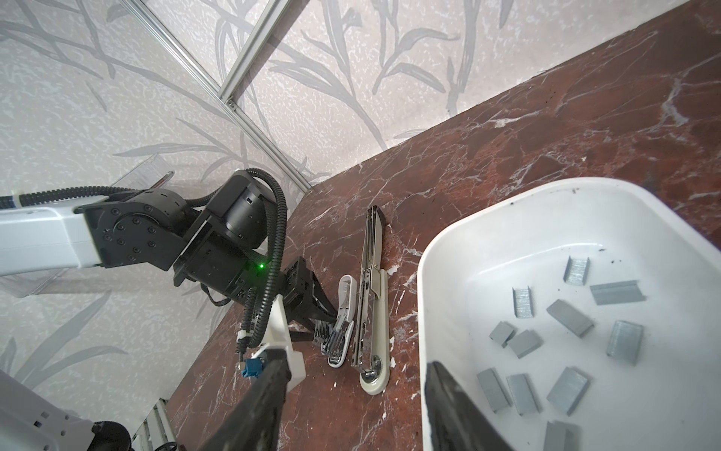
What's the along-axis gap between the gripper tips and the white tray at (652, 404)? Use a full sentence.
Projected onto the approach axis, the distance from the fingertips to the white tray at (652, 404) comes to 1.0 in.

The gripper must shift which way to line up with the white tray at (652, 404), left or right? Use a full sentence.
To grasp the white tray at (652, 404), the jaws have to slide right.

